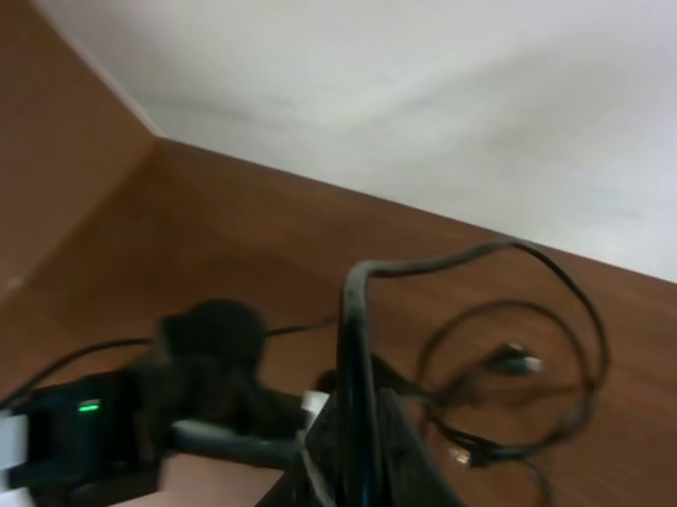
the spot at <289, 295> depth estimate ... 66cm
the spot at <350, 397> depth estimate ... 9cm
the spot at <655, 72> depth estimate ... 30cm
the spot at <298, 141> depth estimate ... 69cm
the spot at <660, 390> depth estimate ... 41cm
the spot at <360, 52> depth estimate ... 46cm
